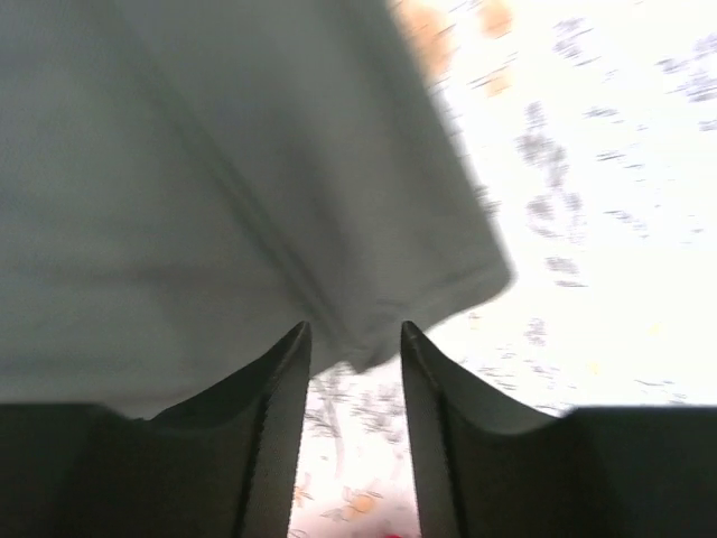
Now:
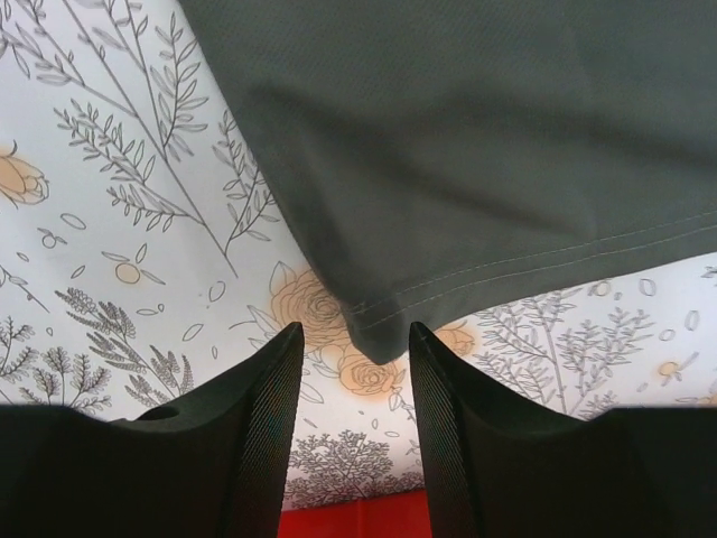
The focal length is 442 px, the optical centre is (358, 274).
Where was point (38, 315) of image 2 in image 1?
out of view
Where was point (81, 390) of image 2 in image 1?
out of view
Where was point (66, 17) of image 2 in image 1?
out of view
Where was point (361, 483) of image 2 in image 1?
out of view
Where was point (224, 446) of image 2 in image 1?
on the gripper
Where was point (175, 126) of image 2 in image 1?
out of view
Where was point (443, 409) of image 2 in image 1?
on the gripper
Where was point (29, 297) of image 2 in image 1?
out of view
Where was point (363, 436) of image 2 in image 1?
out of view
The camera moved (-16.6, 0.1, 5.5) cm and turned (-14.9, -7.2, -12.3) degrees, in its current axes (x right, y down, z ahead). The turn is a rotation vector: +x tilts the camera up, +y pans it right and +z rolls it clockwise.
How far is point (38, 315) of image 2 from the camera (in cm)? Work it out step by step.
In image 1: out of view, so can't triangulate
Estimated depth ≈ 17.6 cm
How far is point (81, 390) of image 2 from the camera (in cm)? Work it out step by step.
In image 1: out of view, so can't triangulate
Estimated depth ≈ 20.0 cm
